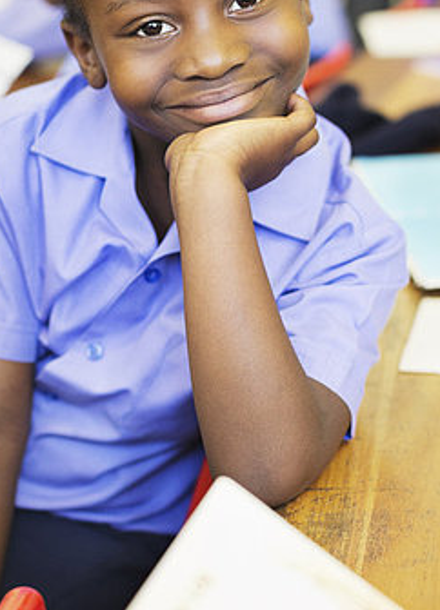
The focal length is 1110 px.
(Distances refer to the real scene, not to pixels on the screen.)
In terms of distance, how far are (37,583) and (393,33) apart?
1.41 metres

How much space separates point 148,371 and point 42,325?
11 centimetres

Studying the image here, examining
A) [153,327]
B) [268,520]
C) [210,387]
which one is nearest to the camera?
[268,520]

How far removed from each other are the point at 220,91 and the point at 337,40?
1.24 metres

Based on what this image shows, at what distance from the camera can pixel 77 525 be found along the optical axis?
110cm

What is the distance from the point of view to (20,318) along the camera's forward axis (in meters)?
1.00

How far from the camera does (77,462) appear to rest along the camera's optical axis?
1.05m

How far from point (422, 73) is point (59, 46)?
631 mm

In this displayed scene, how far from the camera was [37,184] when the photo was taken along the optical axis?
39.4 inches

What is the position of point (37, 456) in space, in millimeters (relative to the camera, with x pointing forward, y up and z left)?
(1072, -142, 172)

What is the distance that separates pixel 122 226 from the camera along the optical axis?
98 centimetres

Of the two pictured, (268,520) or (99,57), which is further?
(99,57)

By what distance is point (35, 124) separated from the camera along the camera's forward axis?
40.1 inches

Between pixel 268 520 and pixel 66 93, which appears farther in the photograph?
pixel 66 93

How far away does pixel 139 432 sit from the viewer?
3.37ft

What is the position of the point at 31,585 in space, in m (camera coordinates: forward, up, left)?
(1.07, -0.26, 0.17)

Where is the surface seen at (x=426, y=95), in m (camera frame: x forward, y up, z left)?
(1.79, 0.34, -0.34)

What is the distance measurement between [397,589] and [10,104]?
1.88 ft

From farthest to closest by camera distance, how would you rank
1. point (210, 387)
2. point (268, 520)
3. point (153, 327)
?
point (153, 327) > point (210, 387) > point (268, 520)

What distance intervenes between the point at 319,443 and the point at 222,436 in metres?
0.08

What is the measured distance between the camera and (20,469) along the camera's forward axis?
1.08 metres

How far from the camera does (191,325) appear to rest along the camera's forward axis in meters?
0.80
